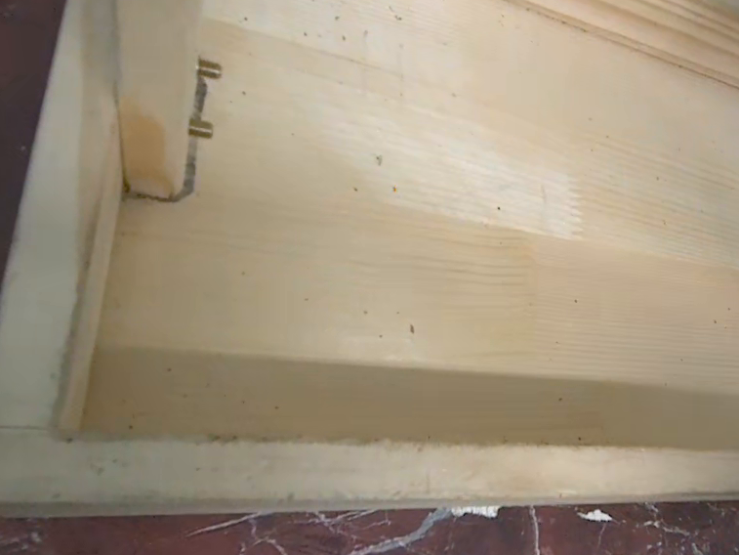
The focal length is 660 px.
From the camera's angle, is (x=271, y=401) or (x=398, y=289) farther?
(x=398, y=289)

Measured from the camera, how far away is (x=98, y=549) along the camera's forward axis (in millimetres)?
216

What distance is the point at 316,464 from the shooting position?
0.609 feet

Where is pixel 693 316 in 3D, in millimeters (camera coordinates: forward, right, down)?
(293, 158, 18)

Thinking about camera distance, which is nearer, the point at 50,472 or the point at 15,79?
the point at 50,472

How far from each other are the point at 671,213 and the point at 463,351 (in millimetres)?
139

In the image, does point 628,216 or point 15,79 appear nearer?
point 15,79

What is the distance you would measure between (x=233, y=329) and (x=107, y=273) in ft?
0.131

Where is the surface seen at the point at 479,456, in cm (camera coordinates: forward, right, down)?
(19.8, 3.5, 5.1)

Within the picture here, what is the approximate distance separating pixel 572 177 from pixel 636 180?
0.126 feet

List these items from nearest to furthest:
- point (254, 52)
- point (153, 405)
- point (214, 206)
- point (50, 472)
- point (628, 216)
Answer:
point (50, 472), point (153, 405), point (214, 206), point (254, 52), point (628, 216)

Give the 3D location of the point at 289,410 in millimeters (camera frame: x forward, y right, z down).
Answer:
(235, -24, 42)

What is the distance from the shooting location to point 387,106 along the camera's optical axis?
28.1 centimetres

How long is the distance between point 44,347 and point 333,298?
9.6cm

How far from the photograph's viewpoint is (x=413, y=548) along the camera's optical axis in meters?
0.237

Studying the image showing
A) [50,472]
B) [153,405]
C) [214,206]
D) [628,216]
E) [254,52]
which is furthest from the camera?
[628,216]

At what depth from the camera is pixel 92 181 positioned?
0.193m

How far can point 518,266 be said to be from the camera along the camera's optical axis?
0.275m

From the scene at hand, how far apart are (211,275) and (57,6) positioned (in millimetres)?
104

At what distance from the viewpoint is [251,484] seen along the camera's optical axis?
0.180 metres

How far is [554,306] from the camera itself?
274mm

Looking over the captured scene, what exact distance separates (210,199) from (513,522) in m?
0.157

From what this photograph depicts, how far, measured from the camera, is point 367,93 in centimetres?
28.0
